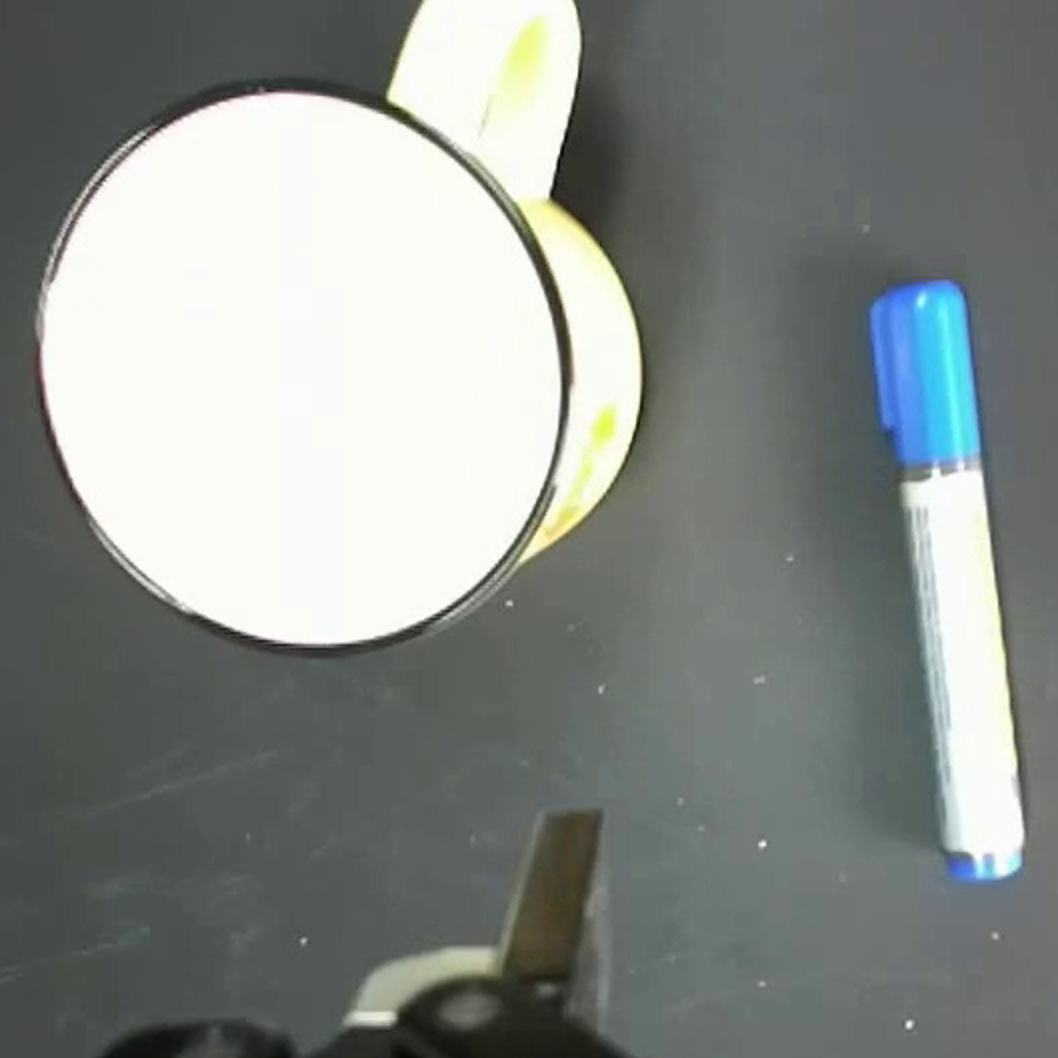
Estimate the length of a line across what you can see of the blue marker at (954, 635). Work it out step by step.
True span ≈ 12.9 cm
Edges: (915, 286), (982, 878)
Span in pixels = √((982 - 915)² + (878 - 286)²) = 596 px
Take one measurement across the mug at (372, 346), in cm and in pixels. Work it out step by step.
True span ≈ 9.1 cm
Edges: (239, 85), (496, 587)
Span in pixels = √((496 - 239)² + (587 - 85)²) = 564 px
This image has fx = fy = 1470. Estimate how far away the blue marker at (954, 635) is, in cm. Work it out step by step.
Distance from the camera = focal length · true span / span in pixels = 1470 · 12.9 / 596 = 31.8 cm
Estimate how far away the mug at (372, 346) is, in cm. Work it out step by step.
Distance from the camera = focal length · true span / span in pixels = 1470 · 9.1 / 564 = 23.7 cm
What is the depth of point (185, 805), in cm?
36.7
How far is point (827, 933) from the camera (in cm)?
35.2
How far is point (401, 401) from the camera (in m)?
0.25
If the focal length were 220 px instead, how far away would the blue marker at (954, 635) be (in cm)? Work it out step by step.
Distance from the camera = focal length · true span / span in pixels = 220 · 12.9 / 596 = 4.8 cm
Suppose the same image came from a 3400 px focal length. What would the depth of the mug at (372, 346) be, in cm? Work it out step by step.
Distance from the camera = focal length · true span / span in pixels = 3400 · 9.1 / 564 = 54.9 cm
